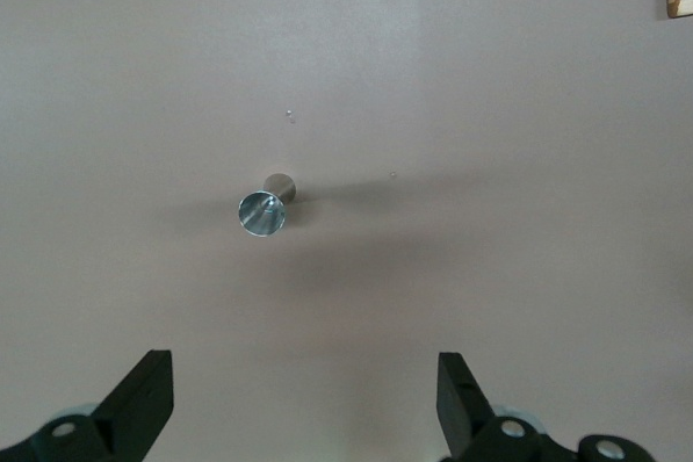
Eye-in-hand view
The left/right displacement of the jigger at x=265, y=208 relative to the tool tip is 6.3 centimeters left.
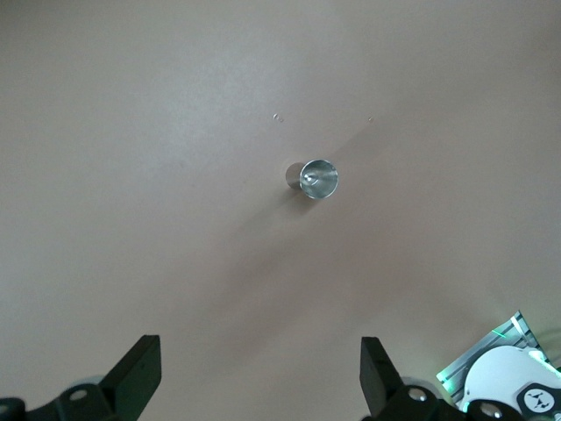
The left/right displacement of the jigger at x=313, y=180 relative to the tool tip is 4.6 centimeters right.
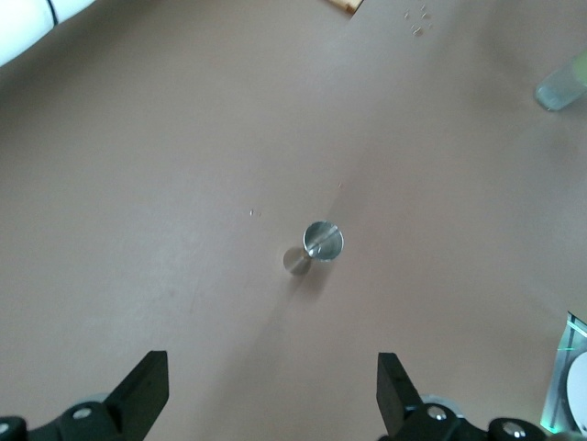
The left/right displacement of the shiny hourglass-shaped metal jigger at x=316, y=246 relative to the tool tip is 3.3 centimeters right.
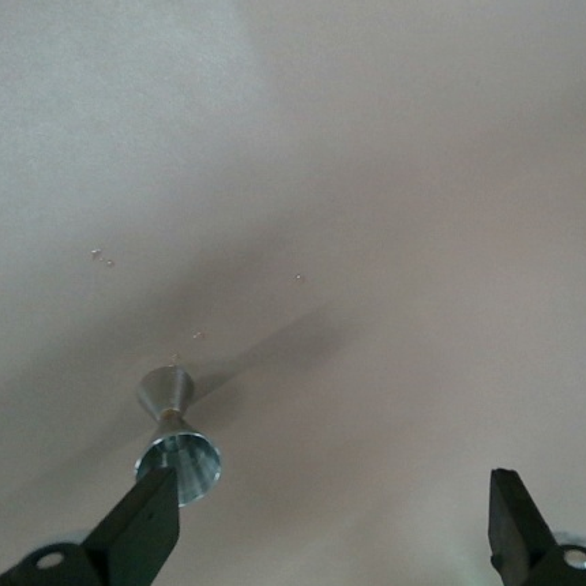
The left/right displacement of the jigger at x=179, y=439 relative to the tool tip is 10.3 centimeters left.
